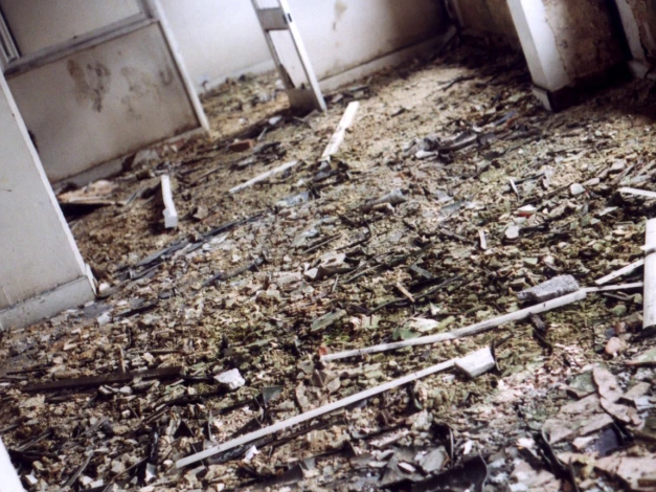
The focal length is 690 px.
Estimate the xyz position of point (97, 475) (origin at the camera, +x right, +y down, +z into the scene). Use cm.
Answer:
(-112, 112, 340)

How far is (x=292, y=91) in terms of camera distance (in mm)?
8809

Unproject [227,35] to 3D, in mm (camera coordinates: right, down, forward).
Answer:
(-1698, -3565, 11726)

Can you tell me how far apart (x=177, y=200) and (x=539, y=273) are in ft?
14.8

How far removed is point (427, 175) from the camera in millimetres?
5614

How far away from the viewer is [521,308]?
348 centimetres

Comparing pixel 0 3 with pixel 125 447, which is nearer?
pixel 125 447

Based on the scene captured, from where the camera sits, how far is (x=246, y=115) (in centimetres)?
977

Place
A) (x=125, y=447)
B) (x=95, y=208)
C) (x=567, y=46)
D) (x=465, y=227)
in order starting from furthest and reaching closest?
1. (x=95, y=208)
2. (x=567, y=46)
3. (x=465, y=227)
4. (x=125, y=447)

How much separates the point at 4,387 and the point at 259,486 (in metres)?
2.54

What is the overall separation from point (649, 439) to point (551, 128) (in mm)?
3493

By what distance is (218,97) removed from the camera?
37.2 feet

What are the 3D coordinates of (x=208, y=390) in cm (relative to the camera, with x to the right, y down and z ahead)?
(-65, 79, 380)

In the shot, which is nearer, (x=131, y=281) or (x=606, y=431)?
(x=606, y=431)

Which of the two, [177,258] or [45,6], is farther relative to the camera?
[45,6]

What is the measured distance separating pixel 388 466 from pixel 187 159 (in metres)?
6.42

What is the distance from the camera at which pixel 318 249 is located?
16.6ft

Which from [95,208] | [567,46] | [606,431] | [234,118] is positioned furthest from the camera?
[234,118]

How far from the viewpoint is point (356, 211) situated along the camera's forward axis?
5.47 m

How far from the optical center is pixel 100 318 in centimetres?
526

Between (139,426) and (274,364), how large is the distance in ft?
2.56

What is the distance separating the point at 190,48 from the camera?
38.6 ft

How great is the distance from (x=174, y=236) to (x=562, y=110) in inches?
141
